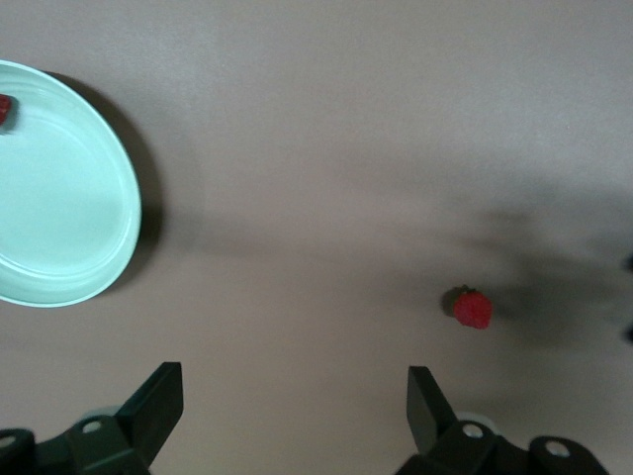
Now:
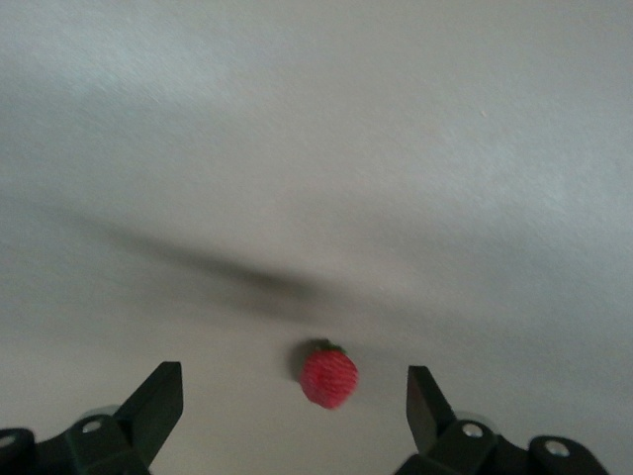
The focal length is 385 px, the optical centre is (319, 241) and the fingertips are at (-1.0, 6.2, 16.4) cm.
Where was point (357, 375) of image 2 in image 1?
[489, 308]
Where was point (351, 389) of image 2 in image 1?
[491, 315]
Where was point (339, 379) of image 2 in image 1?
[482, 310]
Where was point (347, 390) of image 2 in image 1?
[489, 316]
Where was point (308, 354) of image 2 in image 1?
[456, 297]
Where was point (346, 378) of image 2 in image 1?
[486, 309]
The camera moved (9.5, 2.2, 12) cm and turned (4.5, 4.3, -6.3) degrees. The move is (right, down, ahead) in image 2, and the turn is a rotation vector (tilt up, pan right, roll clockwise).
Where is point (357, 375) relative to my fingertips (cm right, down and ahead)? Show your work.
Same point in image 1: (489, 308)
Lens distortion: small
With the camera's turn undone = (489, 308) rotated by (-4.5, -4.3, 6.3) degrees = (449, 354)
Parallax in x = 449 − 357 = 92 px
Pixels from centre = 449 − 319 = 130 px
Depth = (focal length × move right − pixels from centre × move ahead) / parallax = (385 × 9.5 − 130 × 12) / 92 = (3657.5 − 1560) / 92 = 2097.5 / 92 = 22.8 cm
Right of the camera = (x − centre x) × depth / focal length = (357 − 319) × 22.8 / 385 = 2.3 cm
Down from the camera = (y − centre y) × depth / focal length = (375 − 241) × 22.8 / 385 = 7.9 cm
From the fingertips = (right, down, depth) − fingertips = (2.3, 7.9, 22.8) − (-1.0, 6.2, 16.4) = (3.3, 1.7, 6.4) cm
Would the fingertips close on that exact spot? no
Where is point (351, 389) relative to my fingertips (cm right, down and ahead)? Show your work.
Same point in image 1: (491, 315)
Lens distortion: small
With the camera's turn undone = (491, 315) rotated by (-4.5, -4.3, 6.3) degrees = (450, 361)
Parallax in x = 450 − 351 = 99 px
Pixels from centre = 450 − 319 = 131 px
Depth = (focal length × move right − pixels from centre × move ahead) / parallax = (385 × 9.5 − 131 × 12) / 99 = (3657.5 − 1572) / 99 = 2085.5 / 99 = 21.1 cm
Right of the camera = (x − centre x) × depth / focal length = (351 − 319) × 21.1 / 385 = 1.8 cm
Down from the camera = (y − centre y) × depth / focal length = (389 − 241) × 21.1 / 385 = 8.1 cm
From the fingertips = (right, down, depth) − fingertips = (1.8, 8.1, 21.1) − (-1.0, 6.2, 16.4) = (2.8, 1.9, 4.7) cm
Would the fingertips close on that exact spot? no
